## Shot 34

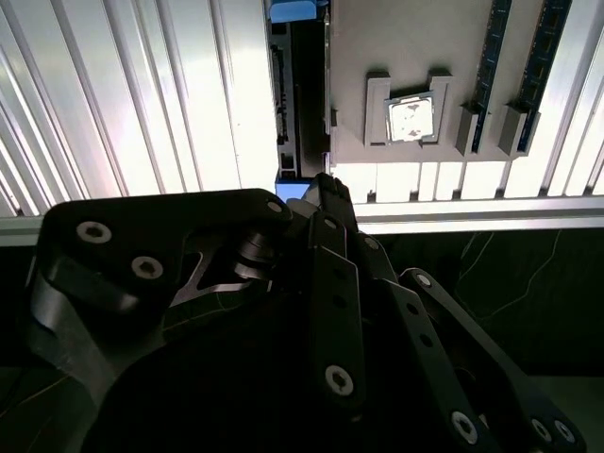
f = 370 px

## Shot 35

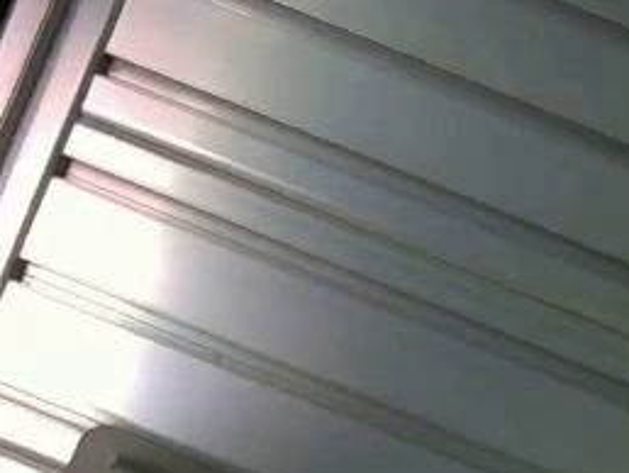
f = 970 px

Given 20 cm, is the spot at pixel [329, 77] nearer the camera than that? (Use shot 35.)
nope
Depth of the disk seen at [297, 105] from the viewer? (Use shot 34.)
Roughly 15.8 cm from the viewpoint.
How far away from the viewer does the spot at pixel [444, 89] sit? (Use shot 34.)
It's roughly 28.4 cm from the lens.
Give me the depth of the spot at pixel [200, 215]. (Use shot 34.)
Estimated at 9.4 cm.
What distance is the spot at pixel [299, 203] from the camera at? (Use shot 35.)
34.9 cm.
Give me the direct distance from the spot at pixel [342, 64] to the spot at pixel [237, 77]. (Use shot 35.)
Close to 3.8 cm.
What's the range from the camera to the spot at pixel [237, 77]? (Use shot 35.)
That's 35.4 cm.
